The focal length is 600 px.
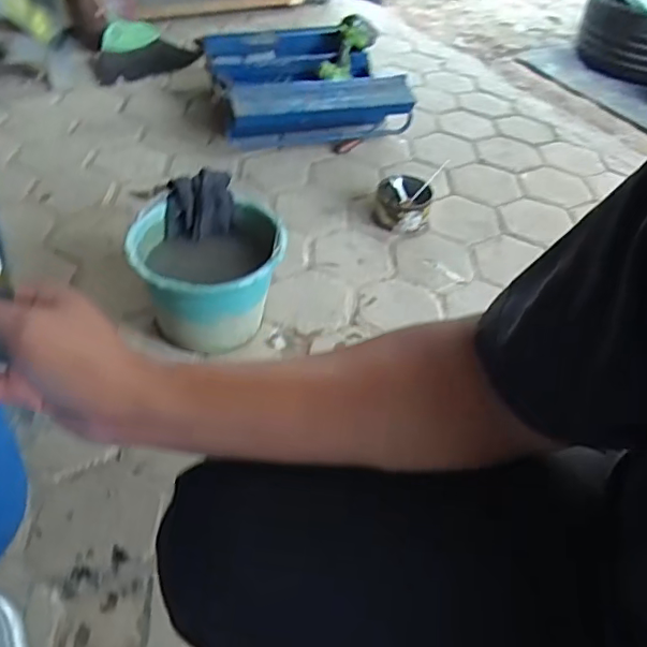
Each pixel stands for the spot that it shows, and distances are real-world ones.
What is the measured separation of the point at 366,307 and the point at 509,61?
5.209 feet

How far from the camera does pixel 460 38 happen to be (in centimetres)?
250.5

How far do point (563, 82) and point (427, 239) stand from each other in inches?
49.90

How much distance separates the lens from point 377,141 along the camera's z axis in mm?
1777

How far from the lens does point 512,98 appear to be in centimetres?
207.1

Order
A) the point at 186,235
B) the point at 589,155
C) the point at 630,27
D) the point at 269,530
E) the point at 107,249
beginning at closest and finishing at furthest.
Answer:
the point at 269,530
the point at 186,235
the point at 107,249
the point at 589,155
the point at 630,27

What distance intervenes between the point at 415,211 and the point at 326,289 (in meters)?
0.318

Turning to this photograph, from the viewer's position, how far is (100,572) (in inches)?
34.83

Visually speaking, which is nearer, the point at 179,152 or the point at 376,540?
the point at 376,540

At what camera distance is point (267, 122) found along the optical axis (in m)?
1.587

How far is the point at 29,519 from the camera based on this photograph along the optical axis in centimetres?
91.5

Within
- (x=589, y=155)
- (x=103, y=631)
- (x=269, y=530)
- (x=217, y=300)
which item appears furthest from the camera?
(x=589, y=155)

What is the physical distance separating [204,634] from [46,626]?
56.8cm

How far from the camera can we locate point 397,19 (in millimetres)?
2550

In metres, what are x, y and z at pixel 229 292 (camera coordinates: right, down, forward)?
(-0.167, -0.056, 1.057)

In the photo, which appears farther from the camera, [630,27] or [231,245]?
[630,27]

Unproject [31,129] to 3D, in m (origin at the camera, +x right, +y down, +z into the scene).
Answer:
(-0.831, -0.555, 1.702)

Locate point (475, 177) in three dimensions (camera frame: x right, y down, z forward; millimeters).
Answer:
(430, -413, 1660)

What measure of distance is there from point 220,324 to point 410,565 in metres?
0.804

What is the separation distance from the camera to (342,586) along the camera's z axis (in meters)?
0.429

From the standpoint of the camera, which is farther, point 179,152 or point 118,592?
point 179,152

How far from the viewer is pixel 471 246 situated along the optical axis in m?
1.468

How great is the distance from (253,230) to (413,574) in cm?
92.0
